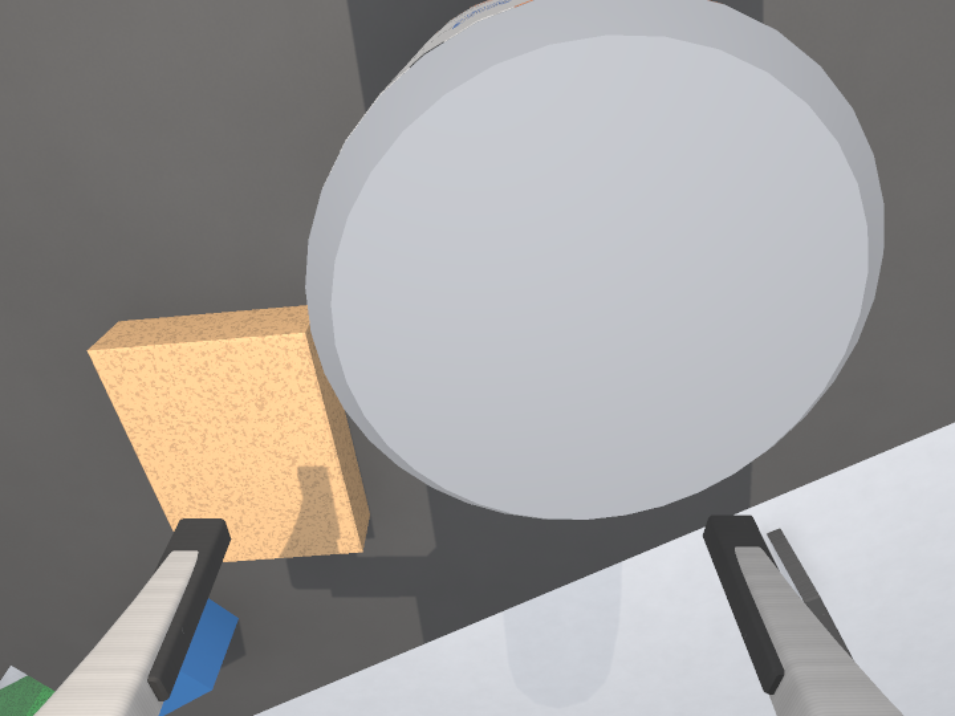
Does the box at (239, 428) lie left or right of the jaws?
left

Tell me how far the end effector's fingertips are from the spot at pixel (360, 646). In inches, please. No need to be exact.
8

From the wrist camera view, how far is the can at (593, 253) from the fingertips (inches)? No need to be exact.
3

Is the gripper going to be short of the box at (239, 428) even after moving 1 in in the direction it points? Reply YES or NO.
YES

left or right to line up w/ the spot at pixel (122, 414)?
left

